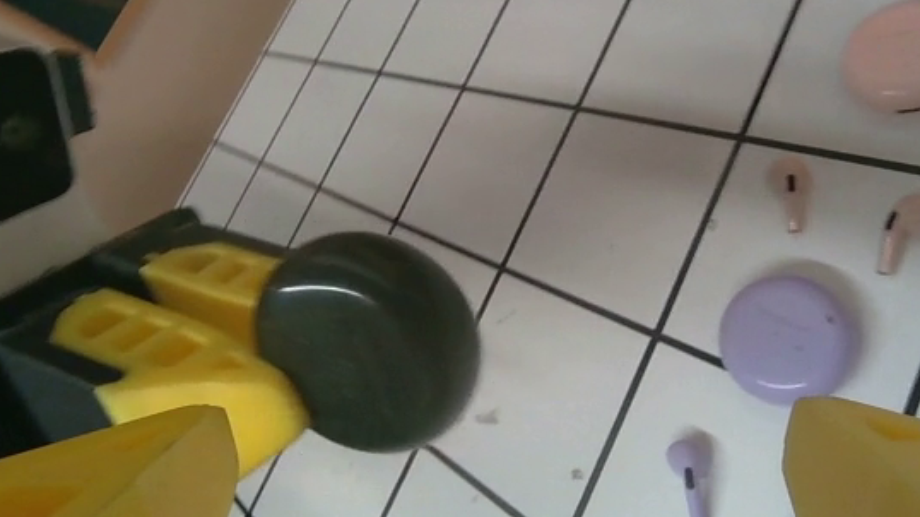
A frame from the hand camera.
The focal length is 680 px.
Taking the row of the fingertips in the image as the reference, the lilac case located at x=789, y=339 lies above it.
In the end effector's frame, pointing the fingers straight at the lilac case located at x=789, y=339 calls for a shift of 10.6 cm right and 8.8 cm down.
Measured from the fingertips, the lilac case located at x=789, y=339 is 18.9 cm away.
